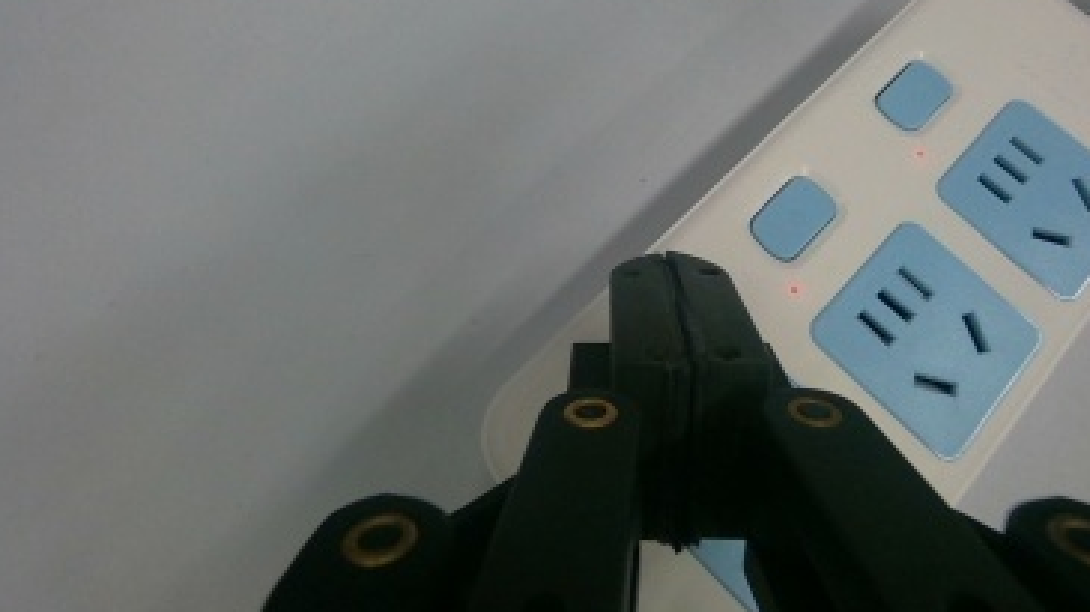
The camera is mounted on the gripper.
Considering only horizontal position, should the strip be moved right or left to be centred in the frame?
left

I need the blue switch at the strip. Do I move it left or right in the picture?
right

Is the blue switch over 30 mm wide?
Nope

